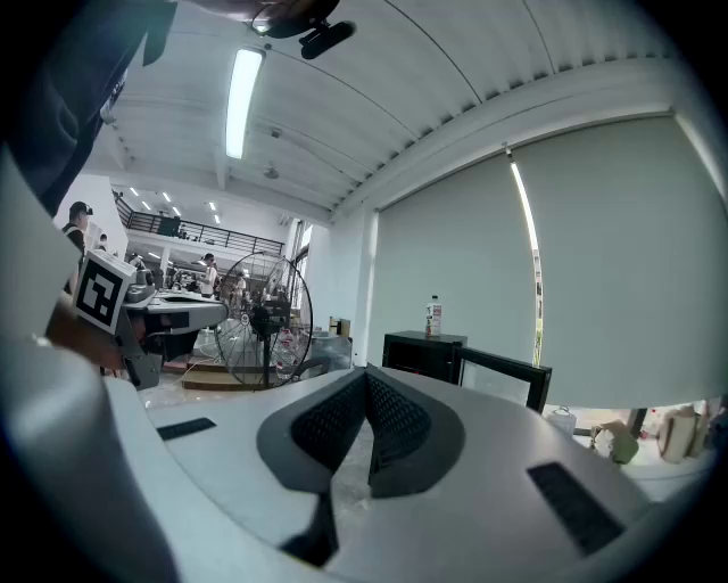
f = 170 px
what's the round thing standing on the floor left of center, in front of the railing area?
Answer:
a large caged fan
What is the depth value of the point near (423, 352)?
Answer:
0.784 metres.
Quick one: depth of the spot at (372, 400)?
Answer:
Roughly 0.096 metres.
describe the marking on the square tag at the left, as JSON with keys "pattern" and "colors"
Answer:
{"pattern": "blocky square fiducial marker", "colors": ["black", "white"]}
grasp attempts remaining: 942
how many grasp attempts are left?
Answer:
942 attempts
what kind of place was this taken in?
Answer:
It's a large indoor workshop-like space with a high white ceiling and an upper level with a railing.
